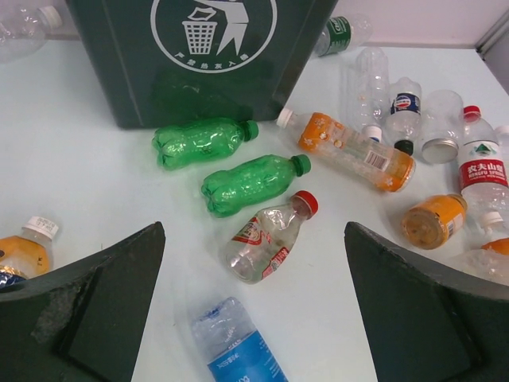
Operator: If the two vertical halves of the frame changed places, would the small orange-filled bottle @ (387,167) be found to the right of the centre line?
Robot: No.
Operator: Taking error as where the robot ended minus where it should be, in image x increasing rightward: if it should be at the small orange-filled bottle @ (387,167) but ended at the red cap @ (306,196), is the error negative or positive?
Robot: Negative.
